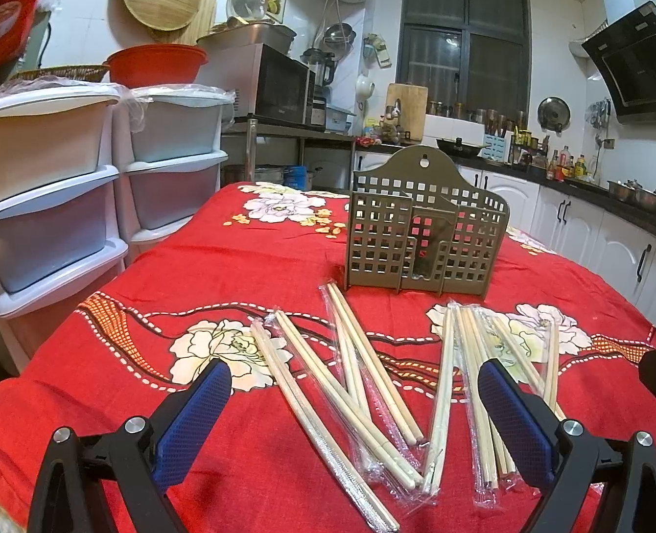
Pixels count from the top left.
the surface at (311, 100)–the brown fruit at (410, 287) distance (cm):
Not in the image
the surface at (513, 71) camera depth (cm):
178.8
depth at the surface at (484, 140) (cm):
201.6
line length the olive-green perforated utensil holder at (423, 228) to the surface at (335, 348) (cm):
16.4
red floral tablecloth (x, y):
(107, 375)
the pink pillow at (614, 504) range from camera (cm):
Not in view
